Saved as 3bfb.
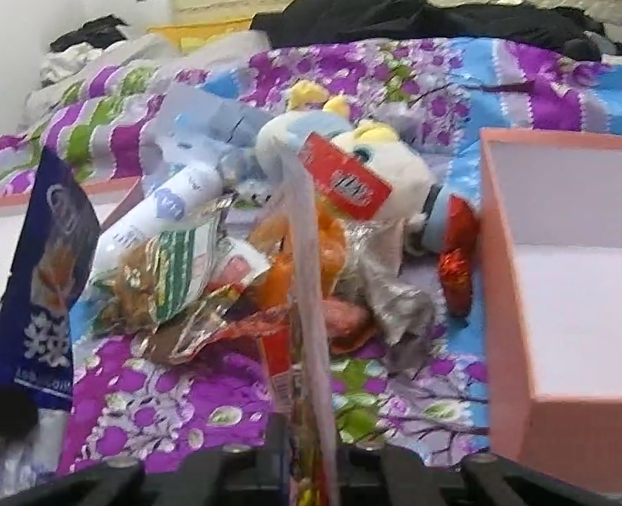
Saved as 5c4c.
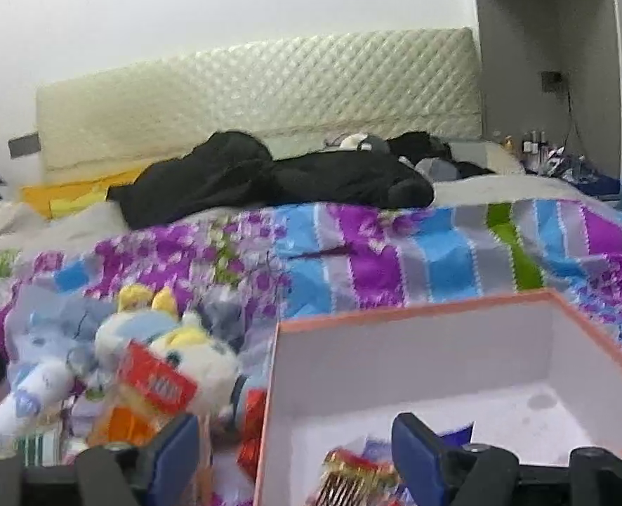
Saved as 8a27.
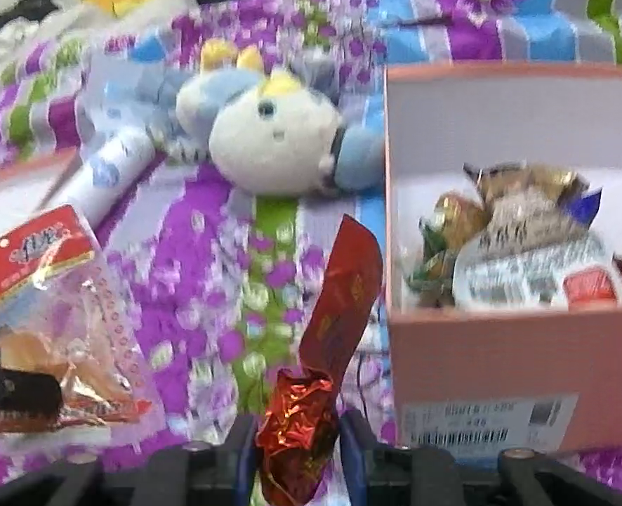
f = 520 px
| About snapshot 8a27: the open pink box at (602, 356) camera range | 209 mm |
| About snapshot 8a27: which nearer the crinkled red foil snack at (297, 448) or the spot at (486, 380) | the crinkled red foil snack at (297, 448) |
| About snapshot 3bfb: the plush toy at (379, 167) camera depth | 452 mm |
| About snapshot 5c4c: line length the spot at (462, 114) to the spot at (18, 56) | 1922 mm |
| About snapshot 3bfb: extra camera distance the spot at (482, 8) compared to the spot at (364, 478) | 940 mm |
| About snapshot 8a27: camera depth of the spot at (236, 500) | 89 mm |
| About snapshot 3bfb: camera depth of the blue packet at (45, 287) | 186 mm |
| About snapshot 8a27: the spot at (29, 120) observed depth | 788 mm |
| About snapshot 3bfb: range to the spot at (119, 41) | 1903 mm |
